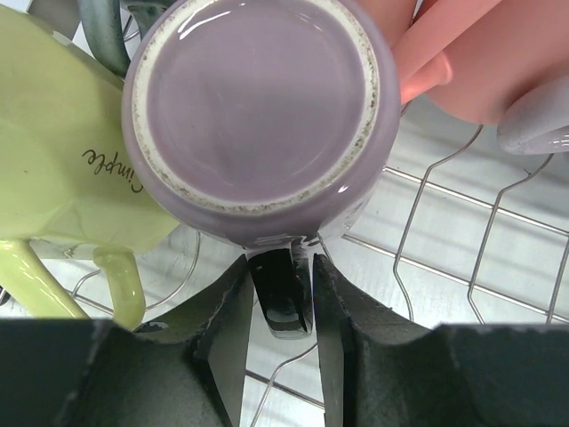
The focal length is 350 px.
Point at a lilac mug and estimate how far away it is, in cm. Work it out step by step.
Position in the image: (259, 107)
Endpoints: (125, 82), (371, 193)
Size in the image = sqrt((371 - 125)**2 + (193 - 82)**2) = 270 px
Actual size ~ 7.7 cm
Depth = focal length * actual size / size in the image = 350 * 7.7 / 270 = 10.0 cm
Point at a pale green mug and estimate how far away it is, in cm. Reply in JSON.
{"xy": [53, 170], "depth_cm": 9.2}
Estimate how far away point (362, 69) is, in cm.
9.1
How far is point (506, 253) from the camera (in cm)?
21.1
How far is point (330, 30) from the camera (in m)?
0.092
